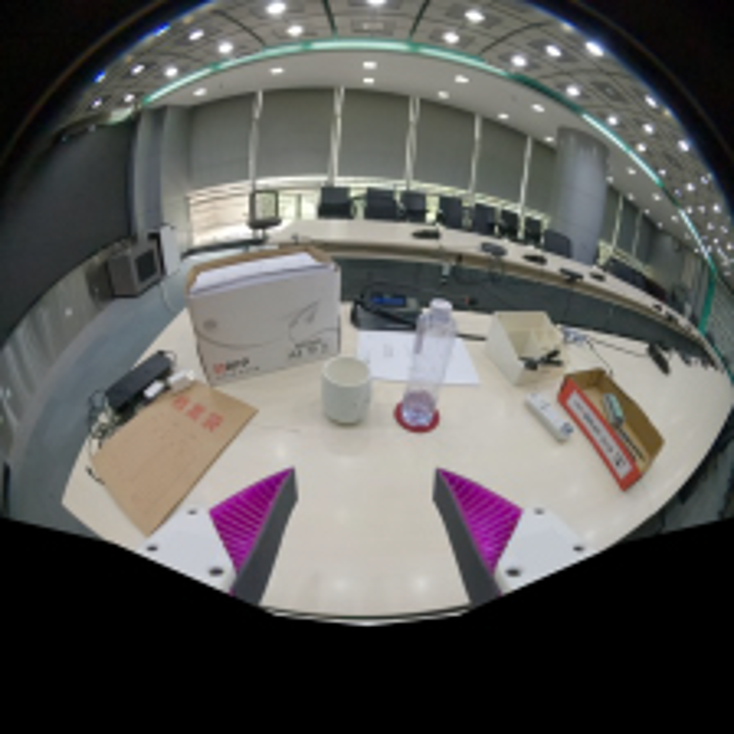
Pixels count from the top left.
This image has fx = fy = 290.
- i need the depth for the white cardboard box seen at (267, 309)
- The camera is 52.5 cm from the white cardboard box seen at (267, 309).
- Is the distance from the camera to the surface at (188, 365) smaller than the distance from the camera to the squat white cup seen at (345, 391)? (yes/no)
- no
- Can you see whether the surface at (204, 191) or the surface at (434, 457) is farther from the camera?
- the surface at (204, 191)
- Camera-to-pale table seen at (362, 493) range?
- 41.0 cm.
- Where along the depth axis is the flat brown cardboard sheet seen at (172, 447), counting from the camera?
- That's 42.1 cm.
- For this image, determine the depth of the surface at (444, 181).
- The depth is 457.6 cm.
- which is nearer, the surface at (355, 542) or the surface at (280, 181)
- the surface at (355, 542)
